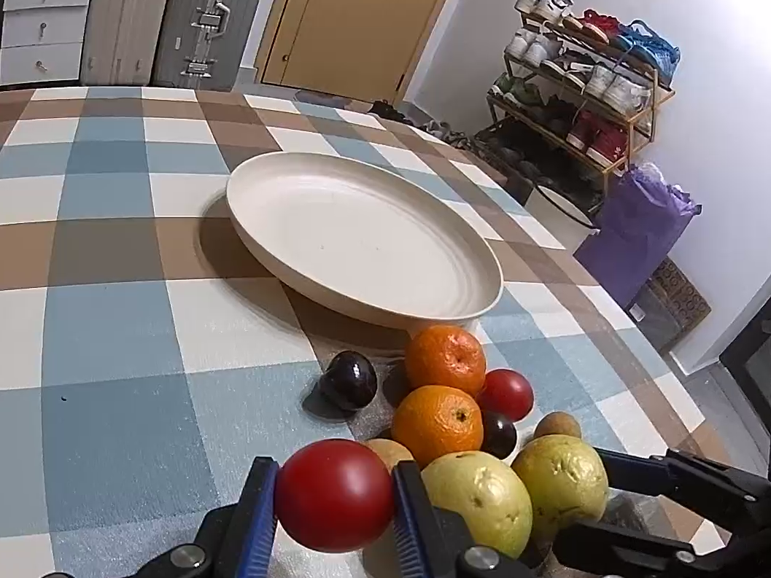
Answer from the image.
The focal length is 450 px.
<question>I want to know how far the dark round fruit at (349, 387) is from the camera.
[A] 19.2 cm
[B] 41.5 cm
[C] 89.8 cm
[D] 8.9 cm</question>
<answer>[A]</answer>
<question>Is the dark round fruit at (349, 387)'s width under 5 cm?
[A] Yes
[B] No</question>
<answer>[A]</answer>
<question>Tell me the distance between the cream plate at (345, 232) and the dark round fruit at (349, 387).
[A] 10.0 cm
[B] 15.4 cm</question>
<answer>[B]</answer>
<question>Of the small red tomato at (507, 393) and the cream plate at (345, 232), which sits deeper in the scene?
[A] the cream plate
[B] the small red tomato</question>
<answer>[A]</answer>
